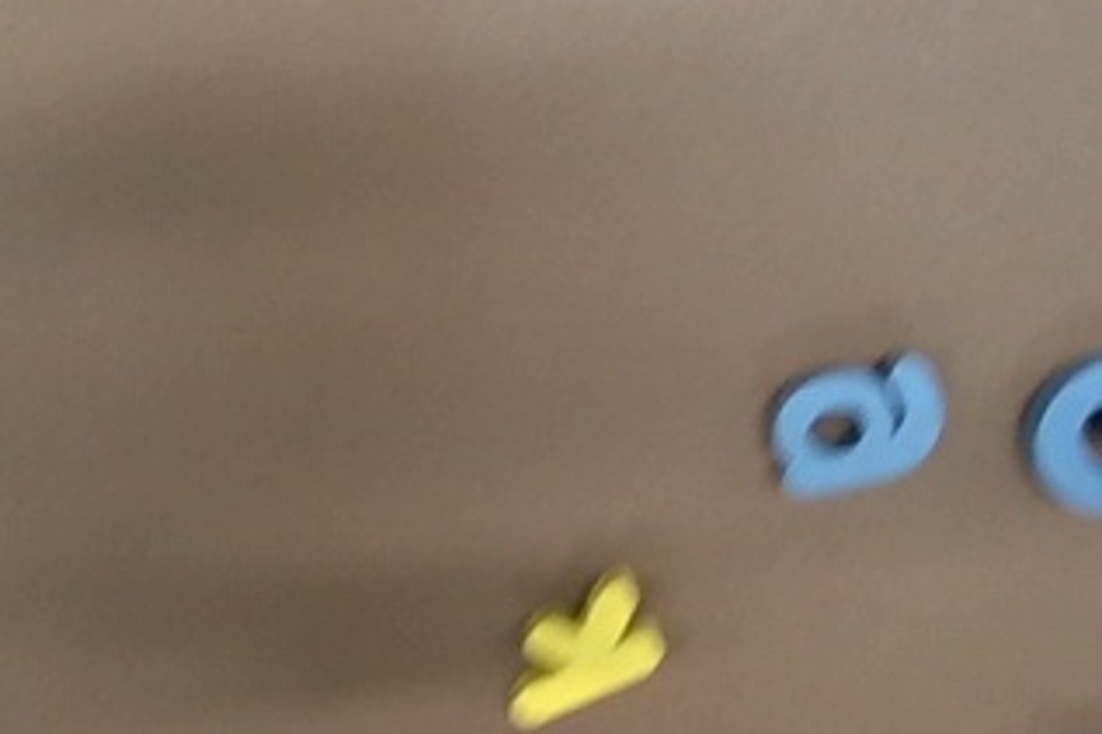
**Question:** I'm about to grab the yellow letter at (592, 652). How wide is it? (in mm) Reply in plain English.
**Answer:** Something like 22 millimetres.

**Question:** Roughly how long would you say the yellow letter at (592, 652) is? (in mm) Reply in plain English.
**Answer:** I'd guess 32 millimetres.

